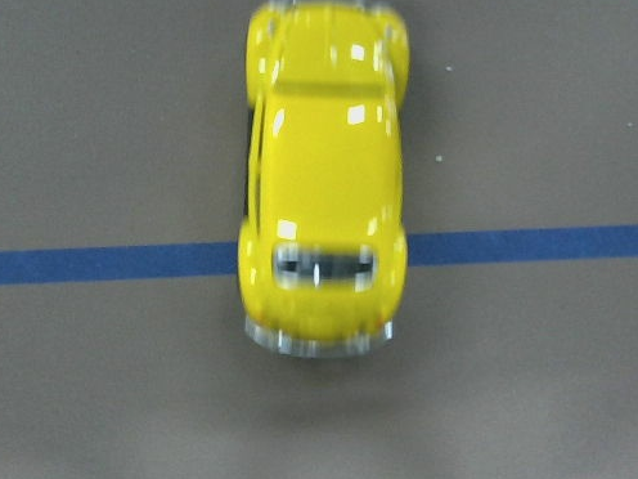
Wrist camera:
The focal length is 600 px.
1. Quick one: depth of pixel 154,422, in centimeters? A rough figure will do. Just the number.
18
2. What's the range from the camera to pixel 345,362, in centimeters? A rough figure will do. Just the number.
18
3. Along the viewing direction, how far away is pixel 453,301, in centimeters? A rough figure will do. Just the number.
19
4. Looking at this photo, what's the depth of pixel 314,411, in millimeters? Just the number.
182
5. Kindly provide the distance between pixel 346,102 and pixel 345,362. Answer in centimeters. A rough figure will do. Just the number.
8
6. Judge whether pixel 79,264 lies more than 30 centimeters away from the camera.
No
